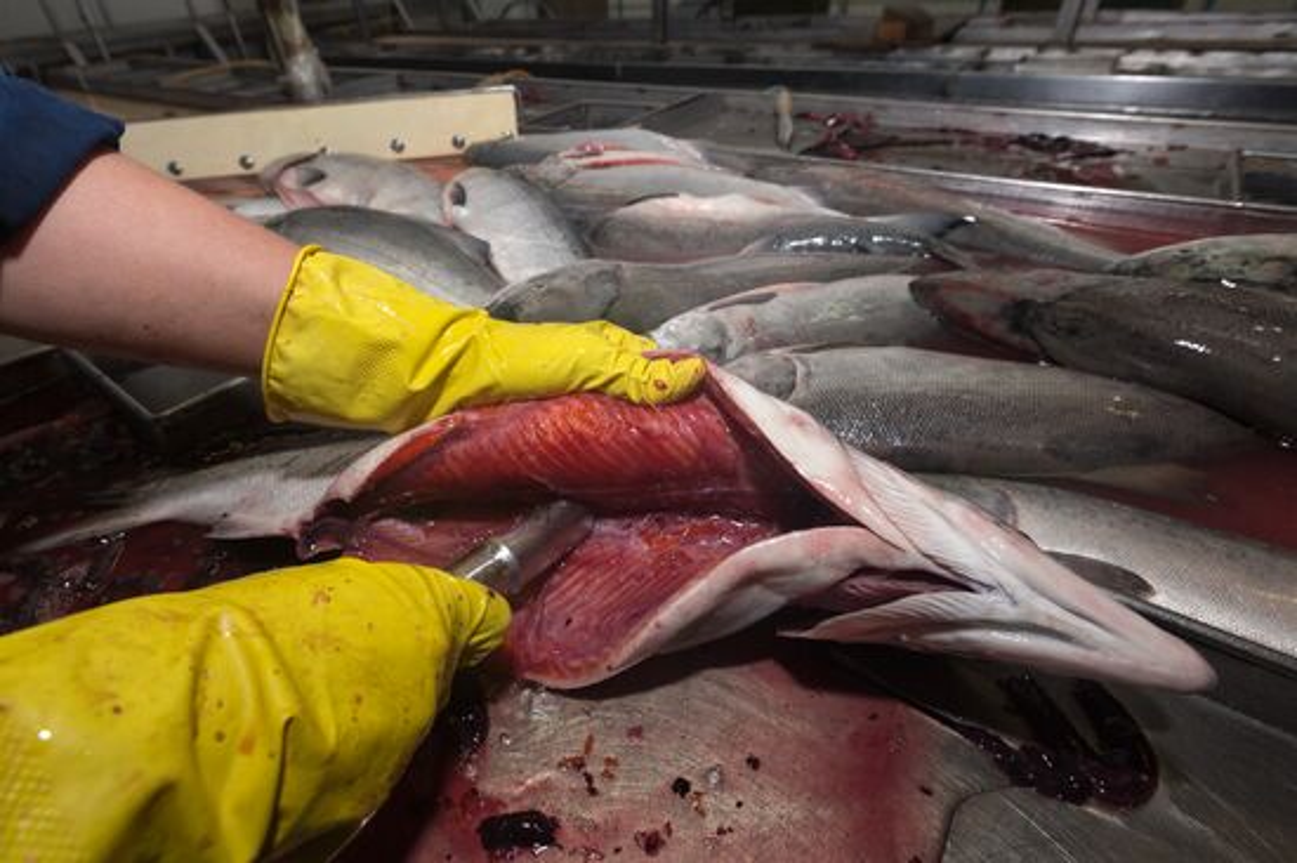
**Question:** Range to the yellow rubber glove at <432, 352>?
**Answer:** 47 cm

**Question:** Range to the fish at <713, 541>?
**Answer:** 45 cm

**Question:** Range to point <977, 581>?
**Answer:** 35 cm

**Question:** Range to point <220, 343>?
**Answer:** 42 cm

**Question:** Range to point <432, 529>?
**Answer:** 47 cm

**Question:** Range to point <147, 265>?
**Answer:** 38 cm

